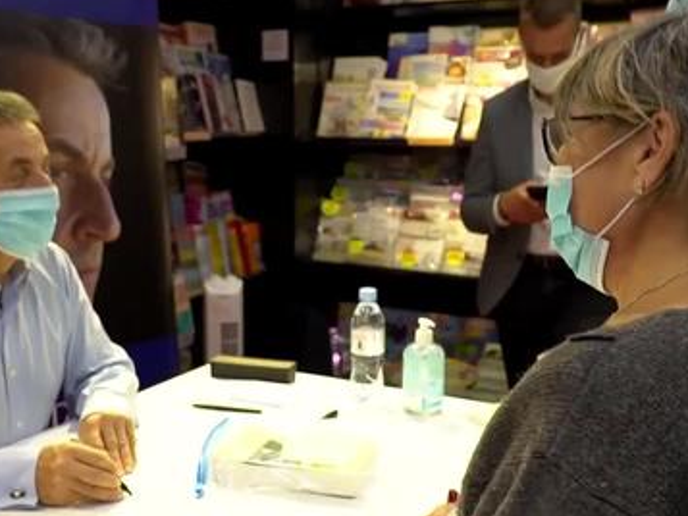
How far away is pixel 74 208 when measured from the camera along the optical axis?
303 centimetres

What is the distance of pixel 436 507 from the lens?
1.44m

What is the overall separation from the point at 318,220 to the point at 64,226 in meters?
1.75

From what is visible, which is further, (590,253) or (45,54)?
(45,54)

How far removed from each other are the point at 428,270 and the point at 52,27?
1984 mm

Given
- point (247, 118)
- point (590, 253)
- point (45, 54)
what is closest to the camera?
point (590, 253)

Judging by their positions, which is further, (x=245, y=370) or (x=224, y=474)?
(x=245, y=370)

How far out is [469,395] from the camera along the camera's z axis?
4.09 m

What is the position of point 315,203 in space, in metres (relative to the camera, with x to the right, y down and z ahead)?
(-0.15, -0.29, 4.55)

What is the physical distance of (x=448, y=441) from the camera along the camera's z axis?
1817mm

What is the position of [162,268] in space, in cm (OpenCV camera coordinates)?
(-71, 4, 339)

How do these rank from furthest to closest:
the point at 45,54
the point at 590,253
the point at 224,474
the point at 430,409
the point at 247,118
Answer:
the point at 247,118, the point at 45,54, the point at 430,409, the point at 224,474, the point at 590,253

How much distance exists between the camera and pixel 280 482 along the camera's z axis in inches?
61.0

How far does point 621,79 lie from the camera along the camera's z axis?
90cm

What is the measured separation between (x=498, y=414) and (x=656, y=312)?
0.58ft

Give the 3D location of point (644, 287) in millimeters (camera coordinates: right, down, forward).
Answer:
(312, 31, 904)

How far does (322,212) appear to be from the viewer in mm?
4430

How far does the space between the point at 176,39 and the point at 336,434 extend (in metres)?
2.87

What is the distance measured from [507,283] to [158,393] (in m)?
1.49

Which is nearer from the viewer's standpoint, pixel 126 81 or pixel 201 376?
pixel 201 376

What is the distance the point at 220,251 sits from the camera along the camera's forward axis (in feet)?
14.0

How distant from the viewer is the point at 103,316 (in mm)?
3187

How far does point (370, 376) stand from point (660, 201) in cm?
140
